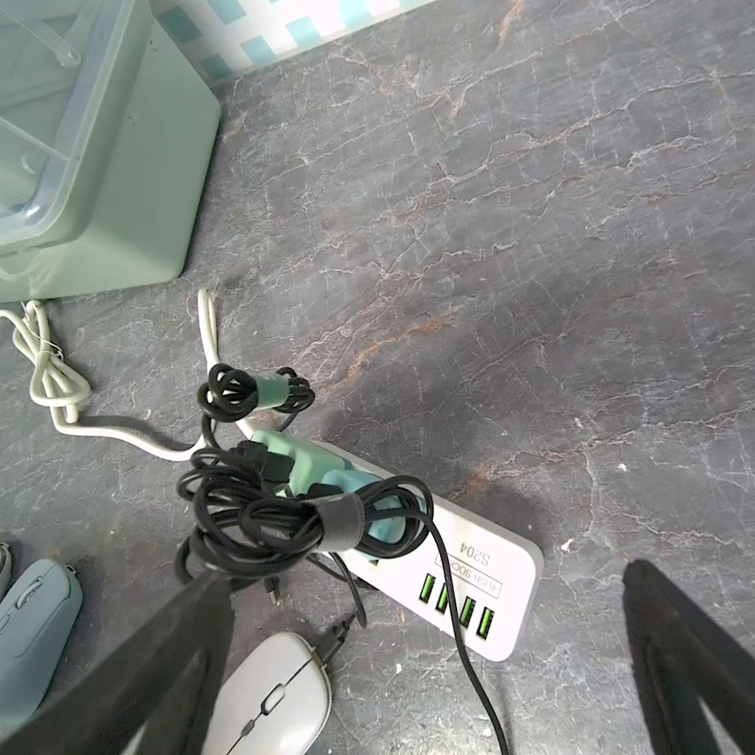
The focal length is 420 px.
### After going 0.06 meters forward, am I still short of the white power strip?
yes

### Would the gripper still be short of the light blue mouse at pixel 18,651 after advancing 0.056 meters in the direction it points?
yes

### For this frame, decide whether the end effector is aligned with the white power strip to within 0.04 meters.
no

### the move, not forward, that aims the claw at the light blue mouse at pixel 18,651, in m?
left by 0.29 / down by 0.22

